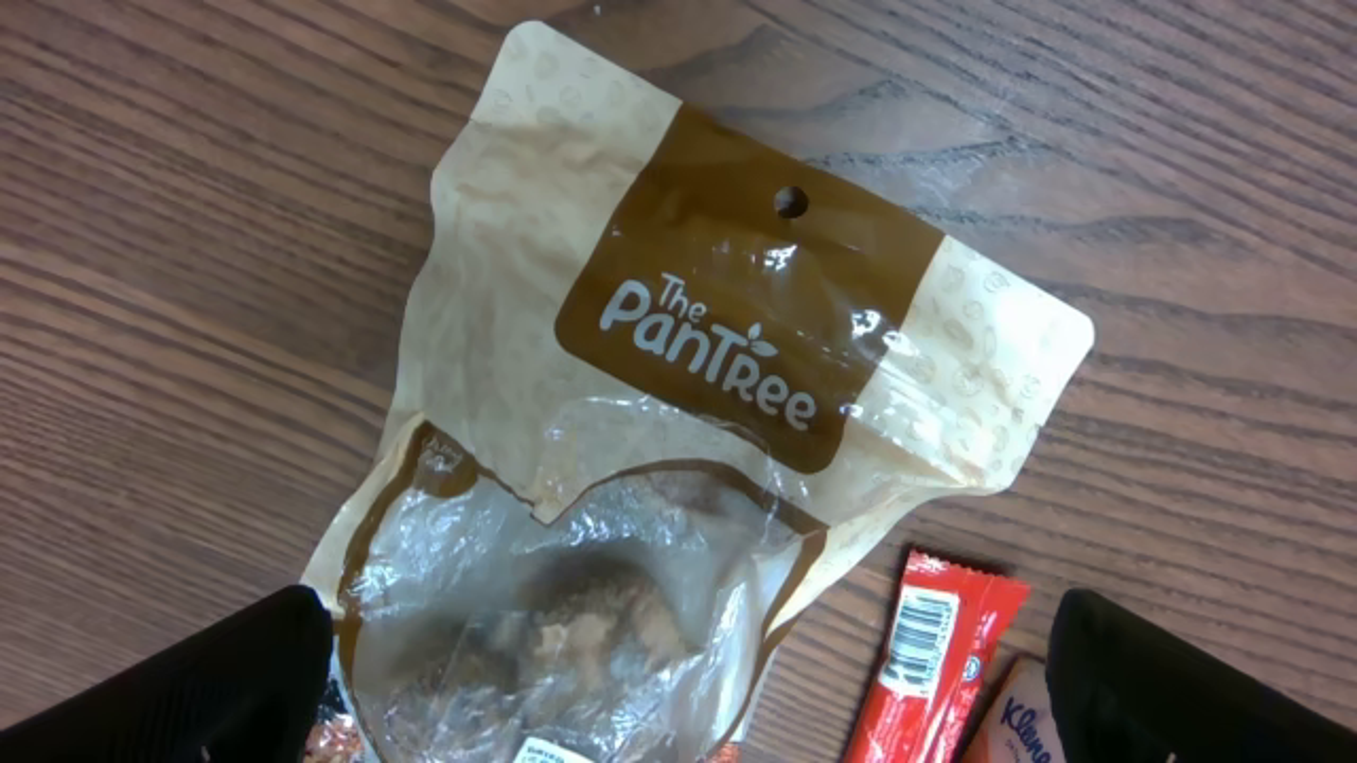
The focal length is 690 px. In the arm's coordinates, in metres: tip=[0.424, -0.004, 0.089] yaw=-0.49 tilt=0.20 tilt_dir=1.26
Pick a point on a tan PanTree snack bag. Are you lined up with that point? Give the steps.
Tan PanTree snack bag: pixel (724, 367)
Going straight down, the gripper lands at: (686, 455)
Offset right in the image ≈ 0.008 m
Offset up in the image ≈ 0.020 m
Image right, in the arm's axes = (cos(yaw), sin(yaw)) = (cos(-0.49), sin(-0.49)) = (0.882, -0.471)
Image up, in the arm's axes = (-sin(yaw), cos(yaw)) = (0.471, 0.882)
Move = offset right * image right + offset up * image up = 0.008 * (0.882, -0.471) + 0.020 * (0.471, 0.882) = (0.016, 0.014) m
New position = tip + move = (0.424, -0.004) + (0.016, 0.014) = (0.440, 0.010) m
Length of the move = sqrt(0.016^2 + 0.014^2) = 0.021 m
Lined up (within 0.02 m)? 0.021 >= 0.02, so no
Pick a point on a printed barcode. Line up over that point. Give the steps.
Printed barcode: pixel (925, 613)
Going straight down, the gripper lands at: (686, 455)
Offset right in the image ≈ 0.066 m
Offset up in the image ≈ -0.052 m
Image right, in the arm's axes = (cos(yaw), sin(yaw)) = (cos(-0.49), sin(-0.49)) = (0.882, -0.471)
Image up, in the arm's axes = (-sin(yaw), cos(yaw)) = (0.471, 0.882)
Move = offset right * image right + offset up * image up = 0.066 * (0.882, -0.471) + (-0.052) * (0.471, 0.882) = (0.034, -0.077) m
New position = tip + move = (0.424, -0.004) + (0.034, -0.077) = (0.458, -0.081) m
Length of the move = sqrt(0.034^2 + (-0.077)^2) = 0.084 m
Lined up to begin with (within 0.02 m)? 0.084 >= 0.02, so no
